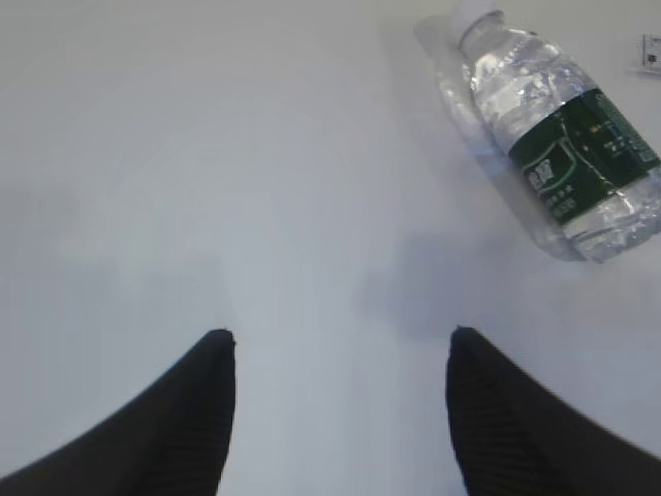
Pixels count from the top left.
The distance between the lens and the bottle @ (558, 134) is 27 cm.
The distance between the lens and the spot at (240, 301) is 30 cm.
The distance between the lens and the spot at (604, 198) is 26 cm.
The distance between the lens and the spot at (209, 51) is 35 cm.
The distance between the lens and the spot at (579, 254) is 31 cm.
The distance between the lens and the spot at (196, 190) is 32 cm.
